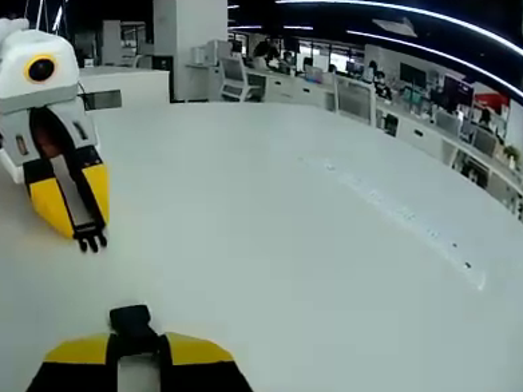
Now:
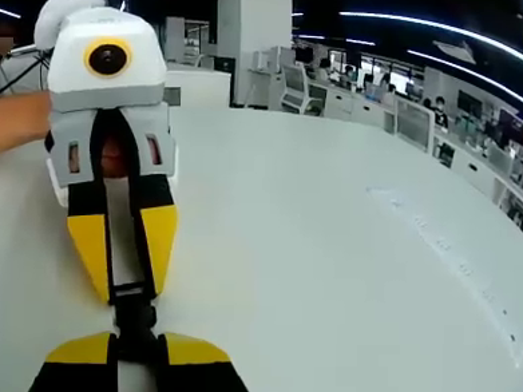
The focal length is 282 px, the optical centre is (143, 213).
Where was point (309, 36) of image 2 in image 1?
[246, 27]
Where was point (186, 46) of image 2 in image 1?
[123, 48]
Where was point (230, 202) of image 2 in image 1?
[169, 182]
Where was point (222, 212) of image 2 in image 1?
[162, 190]
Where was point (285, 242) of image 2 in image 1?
[221, 208]
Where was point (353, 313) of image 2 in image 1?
[292, 257]
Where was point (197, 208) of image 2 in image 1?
[139, 189]
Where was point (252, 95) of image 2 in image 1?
[191, 90]
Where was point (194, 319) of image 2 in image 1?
[146, 275]
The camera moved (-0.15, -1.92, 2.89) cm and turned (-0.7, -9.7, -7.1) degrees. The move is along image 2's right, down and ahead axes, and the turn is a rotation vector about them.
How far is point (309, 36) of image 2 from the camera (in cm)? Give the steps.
In image 1: (246, 27)
Lens distortion: too large to triangulate
Estimated depth ≈ 429.4 cm
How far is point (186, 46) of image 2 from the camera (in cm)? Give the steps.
In image 1: (123, 48)
Lens distortion: too large to triangulate
Estimated depth ≈ 506.5 cm
